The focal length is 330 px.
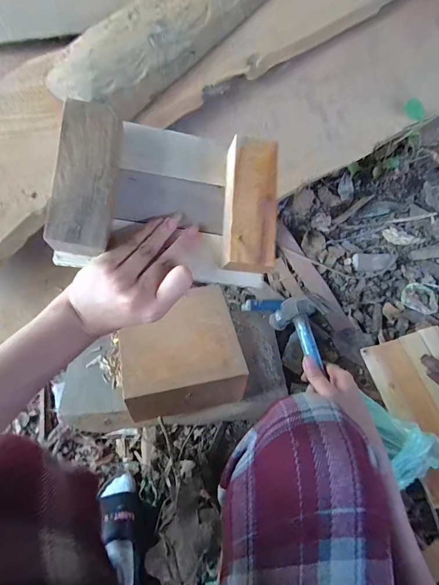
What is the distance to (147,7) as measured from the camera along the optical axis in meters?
0.873

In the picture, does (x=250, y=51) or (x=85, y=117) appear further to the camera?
(x=250, y=51)

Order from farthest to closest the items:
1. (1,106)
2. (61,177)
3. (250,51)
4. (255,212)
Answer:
(250,51) → (1,106) → (255,212) → (61,177)

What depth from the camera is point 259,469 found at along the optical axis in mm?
282

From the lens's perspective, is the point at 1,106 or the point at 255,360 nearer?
the point at 255,360

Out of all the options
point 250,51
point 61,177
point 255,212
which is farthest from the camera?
point 250,51

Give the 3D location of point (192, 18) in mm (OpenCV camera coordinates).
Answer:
(-74, -756, 896)

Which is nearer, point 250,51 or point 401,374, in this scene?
point 401,374

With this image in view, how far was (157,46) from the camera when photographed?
835 mm

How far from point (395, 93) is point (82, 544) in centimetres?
133.9

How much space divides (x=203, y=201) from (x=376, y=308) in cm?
75.0

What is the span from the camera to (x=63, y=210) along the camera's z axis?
0.843 ft

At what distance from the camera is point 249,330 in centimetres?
77.3

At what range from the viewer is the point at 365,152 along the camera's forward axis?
3.187 ft

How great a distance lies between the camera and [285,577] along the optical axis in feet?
0.839

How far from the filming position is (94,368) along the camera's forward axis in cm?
68.2

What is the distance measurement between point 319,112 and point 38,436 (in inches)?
44.71

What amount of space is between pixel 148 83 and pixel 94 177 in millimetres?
705

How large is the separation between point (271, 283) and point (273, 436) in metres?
0.694

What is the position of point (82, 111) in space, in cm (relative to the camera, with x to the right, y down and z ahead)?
(-11.5, -15.1, 27.2)

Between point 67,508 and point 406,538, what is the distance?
0.357m

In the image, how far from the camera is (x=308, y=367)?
420 millimetres

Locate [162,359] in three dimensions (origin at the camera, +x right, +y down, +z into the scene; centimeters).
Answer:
(-10.4, 12.4, 60.0)
